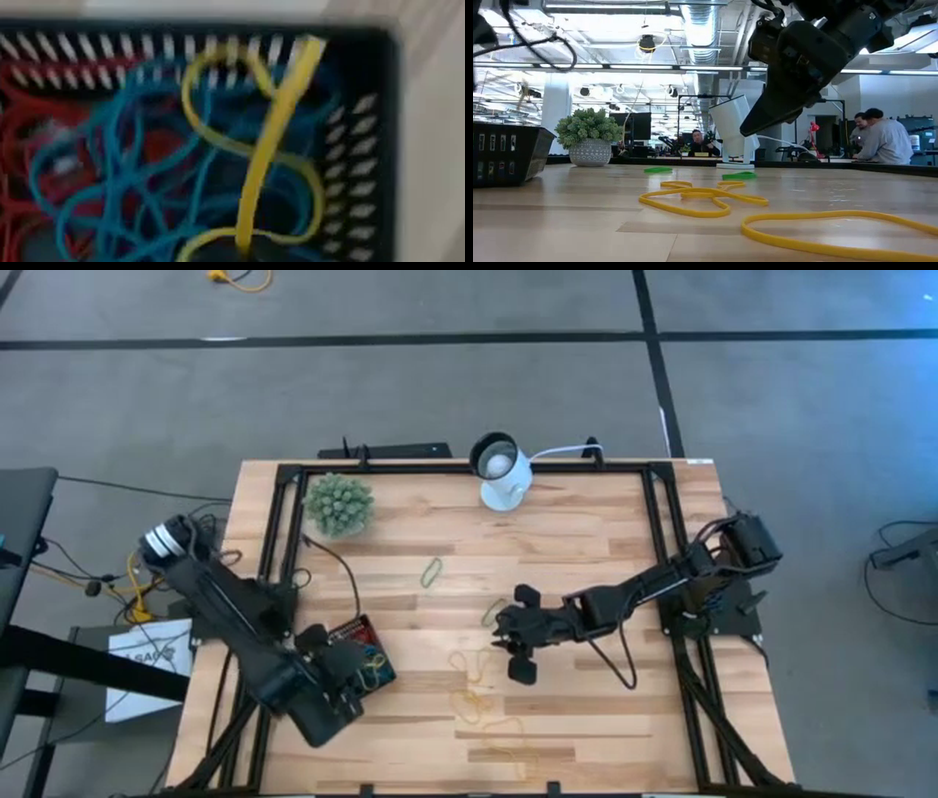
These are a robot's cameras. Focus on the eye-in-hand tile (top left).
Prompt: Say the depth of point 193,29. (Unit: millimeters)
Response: About 150 mm

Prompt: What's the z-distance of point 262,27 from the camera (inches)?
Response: About 5.9 in

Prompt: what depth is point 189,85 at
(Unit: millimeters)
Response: About 168 mm

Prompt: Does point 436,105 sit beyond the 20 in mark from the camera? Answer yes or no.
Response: No

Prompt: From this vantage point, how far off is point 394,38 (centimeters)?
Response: About 15.0 cm

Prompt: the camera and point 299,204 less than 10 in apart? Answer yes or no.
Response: Yes

